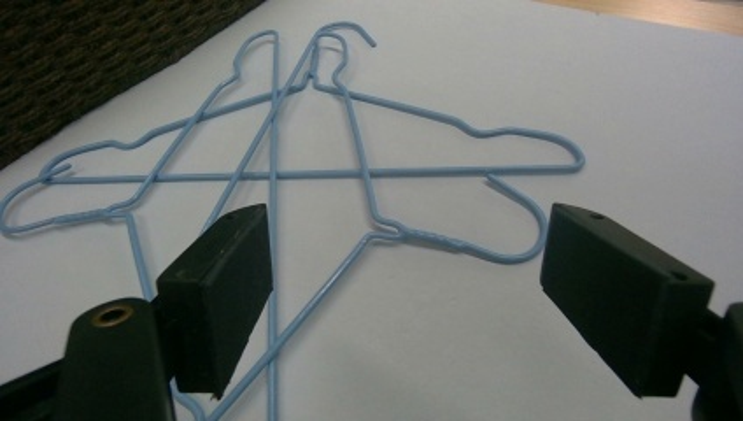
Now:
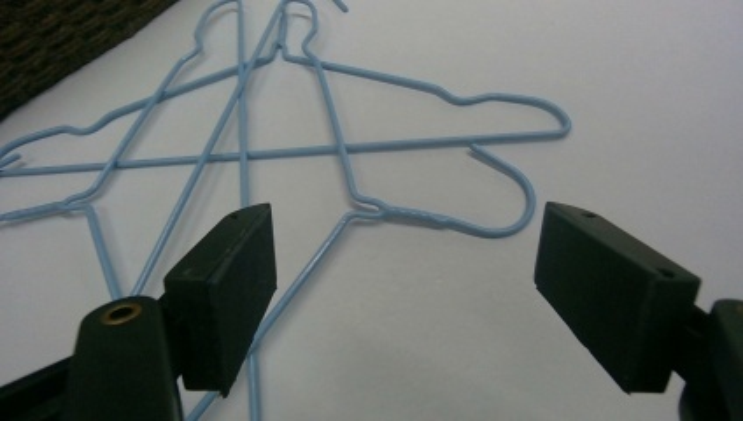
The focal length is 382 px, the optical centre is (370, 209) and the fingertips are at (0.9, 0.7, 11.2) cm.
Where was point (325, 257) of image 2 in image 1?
[345, 274]
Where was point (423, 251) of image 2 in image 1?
[438, 273]
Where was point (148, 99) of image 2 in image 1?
[188, 118]
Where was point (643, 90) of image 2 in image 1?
[657, 130]
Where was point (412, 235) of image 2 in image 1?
[429, 258]
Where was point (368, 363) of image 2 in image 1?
[381, 378]
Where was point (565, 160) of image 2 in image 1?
[578, 194]
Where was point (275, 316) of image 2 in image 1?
[295, 327]
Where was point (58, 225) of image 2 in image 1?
[101, 230]
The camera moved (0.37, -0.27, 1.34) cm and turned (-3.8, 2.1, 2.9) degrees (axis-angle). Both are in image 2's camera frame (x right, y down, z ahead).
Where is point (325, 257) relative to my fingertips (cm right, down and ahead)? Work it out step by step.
In image 1: (345, 274)
Lens distortion: small
Corrected for the turn = (345, 274) rotated by (3.8, -2.1, -2.9) degrees = (334, 250)
Disparity in x = 334 − 325 = 9 px, too small to triangulate
Depth by eye ≈ 20.8 cm
Right of the camera = (x − centre x) × depth ÷ focal length = (325 − 370) × 20.8 ÷ 382 = -2.5 cm
Down from the camera = (y − centre y) × depth ÷ focal length = (257 − 209) × 20.8 ÷ 382 = 2.6 cm
From the fingertips = (right, down, depth) − fingertips = (-2.5, 2.6, 20.8) − (0.9, 0.7, 11.2) = (-3.4, 1.9, 9.6) cm
Would closing now pinch that exact spot? no
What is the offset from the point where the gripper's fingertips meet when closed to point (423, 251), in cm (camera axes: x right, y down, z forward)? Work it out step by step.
In image 1: (438, 273)
Lens distortion: small
Corrected for the turn = (438, 273) rotated by (3.8, -2.1, -2.9) degrees = (426, 244)
Disparity in y = 244 − 251 = -7 px, too small to triangulate
Depth by eye ≈ 20.4 cm
Right of the camera = (x − centre x) × depth ÷ focal length = (423 − 370) × 20.4 ÷ 382 = 2.8 cm
Down from the camera = (y − centre y) × depth ÷ focal length = (251 − 209) × 20.4 ÷ 382 = 2.2 cm
From the fingertips = (right, down, depth) − fingertips = (2.8, 2.2, 20.4) − (0.9, 0.7, 11.2) = (1.9, 1.5, 9.2) cm
Would closing now pinch that exact spot? no
